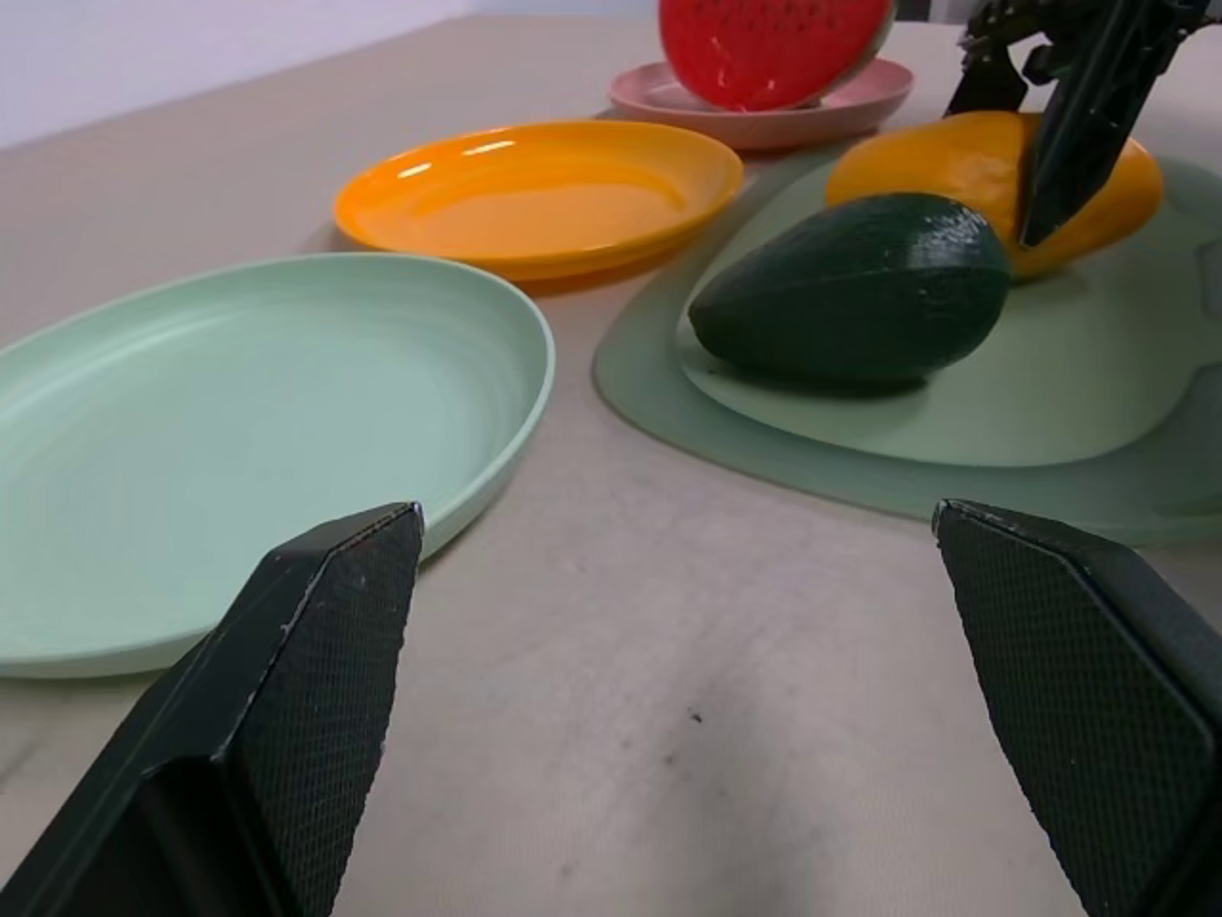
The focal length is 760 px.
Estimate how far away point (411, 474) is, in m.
0.211
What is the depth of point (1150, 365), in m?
0.223
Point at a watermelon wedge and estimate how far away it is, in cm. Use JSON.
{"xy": [749, 56], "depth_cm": 44.9}
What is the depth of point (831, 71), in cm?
42.9
